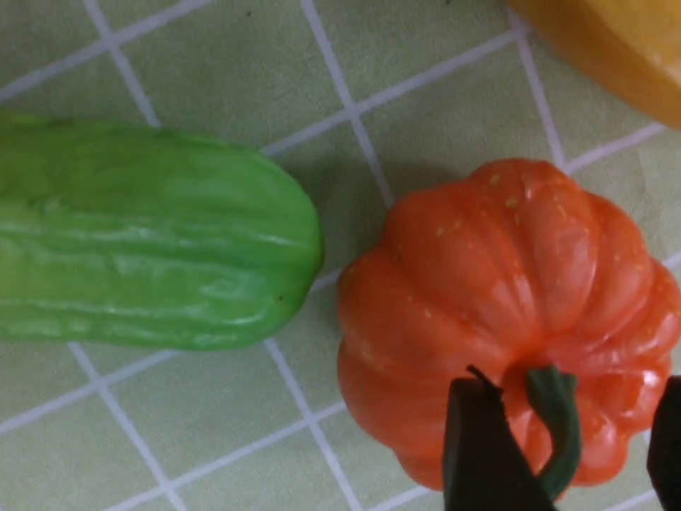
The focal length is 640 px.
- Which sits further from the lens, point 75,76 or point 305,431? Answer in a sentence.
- Of point 305,431 and point 75,76, the more distant from the viewpoint is point 305,431.
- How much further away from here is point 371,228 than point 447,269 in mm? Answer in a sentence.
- The additional distance from the camera to point 371,228, beyond point 447,269, is 43 mm.
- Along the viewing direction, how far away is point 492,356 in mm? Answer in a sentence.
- The z-distance from the camera to point 492,356 is 135 mm.
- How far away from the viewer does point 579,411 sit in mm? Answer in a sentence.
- Point 579,411 has a depth from the camera of 142 mm.
